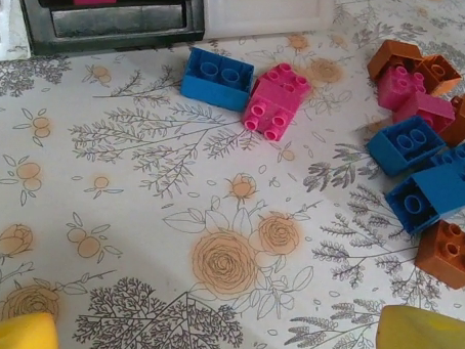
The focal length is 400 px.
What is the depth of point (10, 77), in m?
0.269
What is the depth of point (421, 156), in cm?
28.6
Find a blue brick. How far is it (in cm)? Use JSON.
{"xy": [216, 80], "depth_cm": 28.8}
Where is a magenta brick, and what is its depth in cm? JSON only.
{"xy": [436, 111], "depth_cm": 30.5}
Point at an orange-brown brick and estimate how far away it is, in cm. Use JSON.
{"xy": [448, 252], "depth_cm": 24.5}
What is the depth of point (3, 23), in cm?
23.5
